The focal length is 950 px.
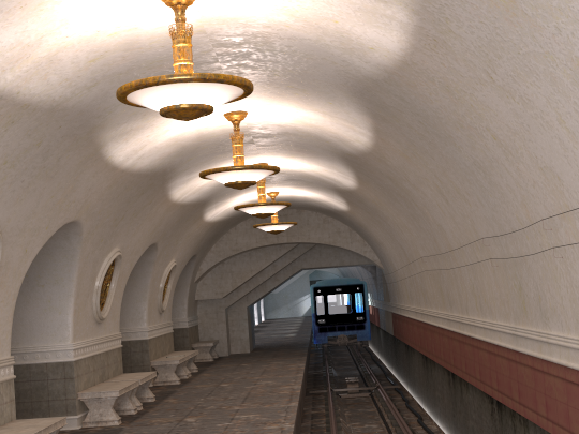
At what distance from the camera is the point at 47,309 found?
13569 millimetres

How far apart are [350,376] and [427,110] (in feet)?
75.4

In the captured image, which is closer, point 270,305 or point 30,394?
point 30,394

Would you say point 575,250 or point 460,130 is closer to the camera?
point 575,250

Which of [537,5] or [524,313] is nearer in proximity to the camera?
[537,5]

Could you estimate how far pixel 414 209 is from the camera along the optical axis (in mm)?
13998

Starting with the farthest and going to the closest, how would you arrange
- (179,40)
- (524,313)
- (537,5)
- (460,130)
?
(524,313) → (460,130) → (179,40) → (537,5)

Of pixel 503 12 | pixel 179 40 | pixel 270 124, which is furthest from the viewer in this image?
pixel 270 124

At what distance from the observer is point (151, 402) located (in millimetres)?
16360

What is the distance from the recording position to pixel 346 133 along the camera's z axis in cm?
1208

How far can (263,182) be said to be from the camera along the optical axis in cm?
1664

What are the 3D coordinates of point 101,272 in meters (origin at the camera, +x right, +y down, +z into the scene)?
(-2.93, 0.87, 14.71)

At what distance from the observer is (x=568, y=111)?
5.74m

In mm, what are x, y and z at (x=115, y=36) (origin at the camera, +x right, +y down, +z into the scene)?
(-1423, -1469, 7783)

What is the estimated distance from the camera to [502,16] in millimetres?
5458

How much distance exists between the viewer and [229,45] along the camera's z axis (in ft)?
28.4

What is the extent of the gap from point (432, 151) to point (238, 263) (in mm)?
17531

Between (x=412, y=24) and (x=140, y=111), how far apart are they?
4.55m

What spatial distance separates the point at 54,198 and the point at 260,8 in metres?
4.44

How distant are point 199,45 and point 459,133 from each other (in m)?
2.44

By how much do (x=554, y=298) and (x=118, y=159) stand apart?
5.92 meters

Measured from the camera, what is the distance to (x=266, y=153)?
15.5 metres

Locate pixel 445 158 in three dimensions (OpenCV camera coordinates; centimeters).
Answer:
(157, -59, 964)
